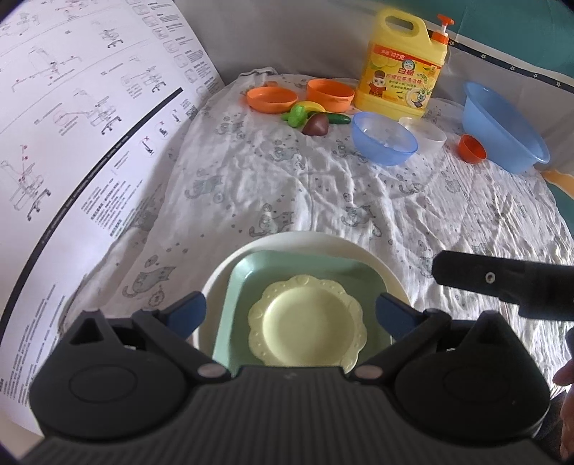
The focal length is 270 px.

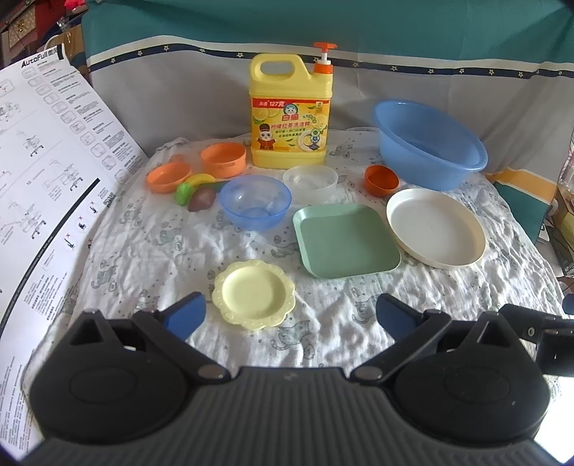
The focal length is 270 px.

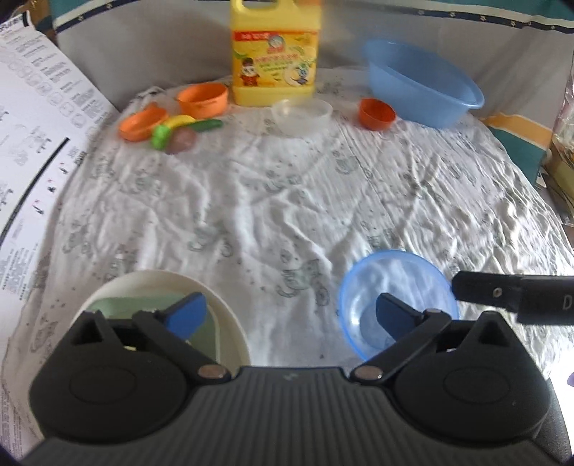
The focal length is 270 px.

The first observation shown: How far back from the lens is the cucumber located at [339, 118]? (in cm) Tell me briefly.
About 43.0 cm.

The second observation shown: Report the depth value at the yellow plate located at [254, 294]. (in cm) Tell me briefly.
Close to 31.7 cm.

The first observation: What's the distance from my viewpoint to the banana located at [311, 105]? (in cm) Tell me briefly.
The banana located at [311, 105] sits about 42.8 cm away.

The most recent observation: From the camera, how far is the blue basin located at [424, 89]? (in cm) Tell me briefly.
Depth: 35.6 cm.

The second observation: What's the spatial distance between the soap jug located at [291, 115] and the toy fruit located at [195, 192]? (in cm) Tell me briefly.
21.7 cm

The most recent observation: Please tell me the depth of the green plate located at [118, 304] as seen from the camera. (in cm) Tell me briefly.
Estimated at 20.8 cm.

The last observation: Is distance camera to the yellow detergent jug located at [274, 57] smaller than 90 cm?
yes

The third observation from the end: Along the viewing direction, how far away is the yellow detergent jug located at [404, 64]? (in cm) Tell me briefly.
Estimated at 39.1 cm.

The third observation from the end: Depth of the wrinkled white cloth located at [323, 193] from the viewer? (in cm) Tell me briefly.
32.5 cm.

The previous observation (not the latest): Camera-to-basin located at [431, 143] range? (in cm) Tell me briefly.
Close to 59.8 cm.

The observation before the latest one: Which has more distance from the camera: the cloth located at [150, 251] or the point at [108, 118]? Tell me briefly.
The point at [108, 118] sits farther back.

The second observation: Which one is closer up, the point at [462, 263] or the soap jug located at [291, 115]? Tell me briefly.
The point at [462, 263].

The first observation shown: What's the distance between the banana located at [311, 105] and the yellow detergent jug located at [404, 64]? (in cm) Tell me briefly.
Close to 19.9 cm.

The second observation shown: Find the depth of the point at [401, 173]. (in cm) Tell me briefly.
Looks like 50.3 cm.

